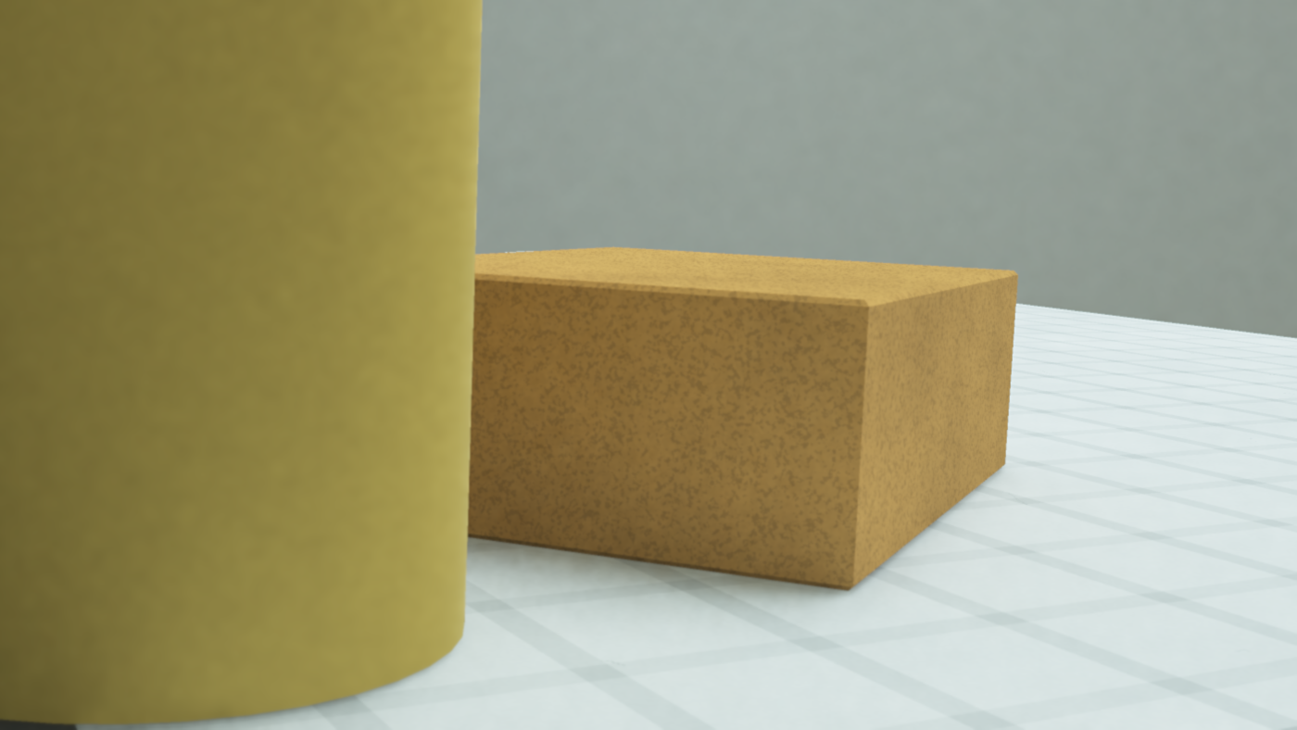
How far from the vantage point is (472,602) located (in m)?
0.196

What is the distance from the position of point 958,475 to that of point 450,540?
4.71 inches

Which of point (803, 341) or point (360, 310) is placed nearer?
point (360, 310)

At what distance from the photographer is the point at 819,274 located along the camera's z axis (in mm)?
260

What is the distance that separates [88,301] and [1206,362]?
456mm

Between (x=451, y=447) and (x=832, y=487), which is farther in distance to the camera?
(x=832, y=487)

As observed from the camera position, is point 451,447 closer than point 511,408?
Yes

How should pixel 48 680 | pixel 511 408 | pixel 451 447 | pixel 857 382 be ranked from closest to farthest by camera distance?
pixel 48 680, pixel 451 447, pixel 857 382, pixel 511 408

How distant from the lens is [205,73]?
0.468 feet

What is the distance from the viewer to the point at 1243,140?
133.82 inches

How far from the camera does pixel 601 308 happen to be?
0.218m

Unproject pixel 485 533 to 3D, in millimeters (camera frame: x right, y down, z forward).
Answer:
(-23, 24, 229)

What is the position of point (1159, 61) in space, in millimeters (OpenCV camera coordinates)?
(1091, -648, 3380)

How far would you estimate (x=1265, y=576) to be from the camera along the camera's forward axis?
227 mm

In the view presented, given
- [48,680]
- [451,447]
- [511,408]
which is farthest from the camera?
[511,408]

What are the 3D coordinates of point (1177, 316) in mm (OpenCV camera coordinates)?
(1152, -106, 3442)

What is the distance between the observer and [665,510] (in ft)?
0.713

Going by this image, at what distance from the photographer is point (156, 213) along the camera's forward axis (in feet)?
0.469

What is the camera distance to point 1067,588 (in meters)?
0.215

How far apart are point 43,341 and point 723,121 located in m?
3.298

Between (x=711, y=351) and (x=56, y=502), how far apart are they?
0.093 meters

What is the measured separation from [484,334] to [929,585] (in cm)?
7.1

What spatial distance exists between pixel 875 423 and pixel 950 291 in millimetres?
45
